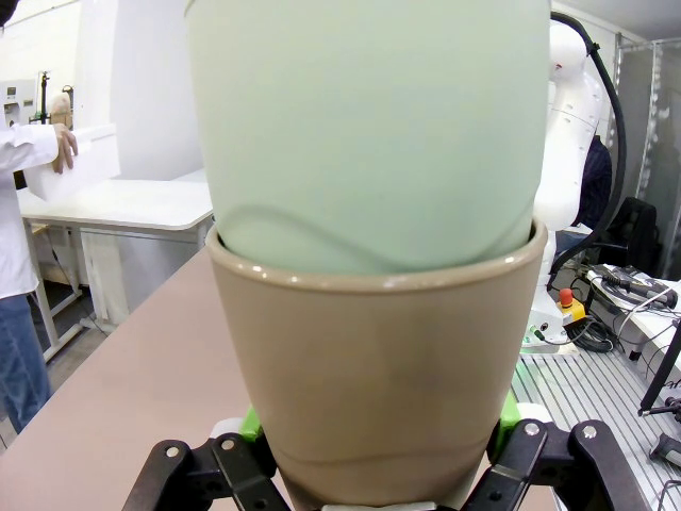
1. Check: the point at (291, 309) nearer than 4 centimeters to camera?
No
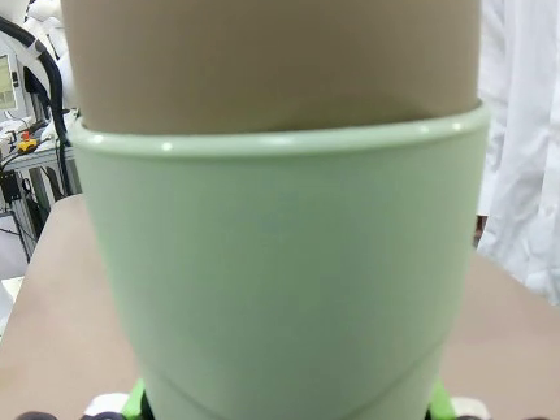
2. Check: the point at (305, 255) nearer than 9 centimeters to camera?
Yes
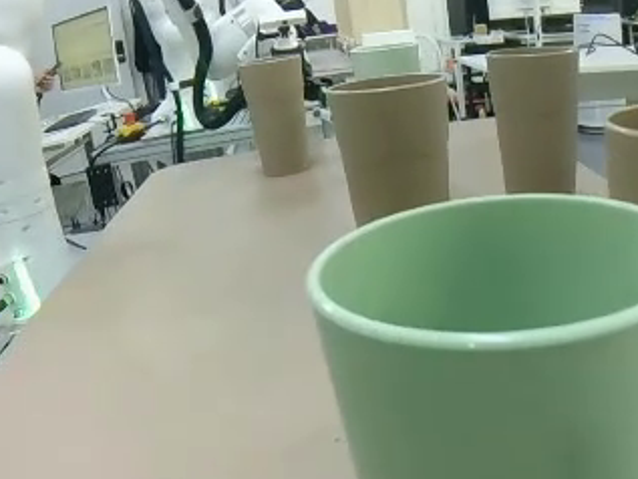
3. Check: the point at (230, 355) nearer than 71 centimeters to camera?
Yes
